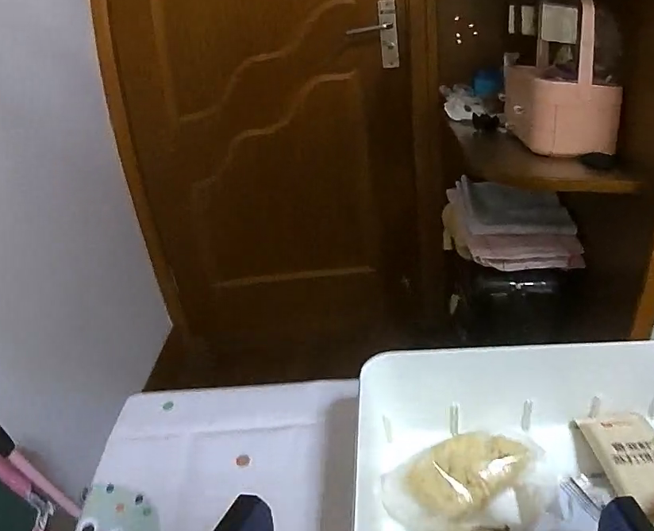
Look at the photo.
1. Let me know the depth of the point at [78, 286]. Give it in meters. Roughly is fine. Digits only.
1.14
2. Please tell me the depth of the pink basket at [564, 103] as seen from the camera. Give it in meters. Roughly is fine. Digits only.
0.76
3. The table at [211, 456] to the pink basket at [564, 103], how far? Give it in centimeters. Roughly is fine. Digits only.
78
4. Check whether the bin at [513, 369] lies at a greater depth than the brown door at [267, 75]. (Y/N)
N
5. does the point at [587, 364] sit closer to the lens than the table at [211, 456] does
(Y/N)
Y
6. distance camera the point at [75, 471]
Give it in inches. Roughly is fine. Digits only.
39
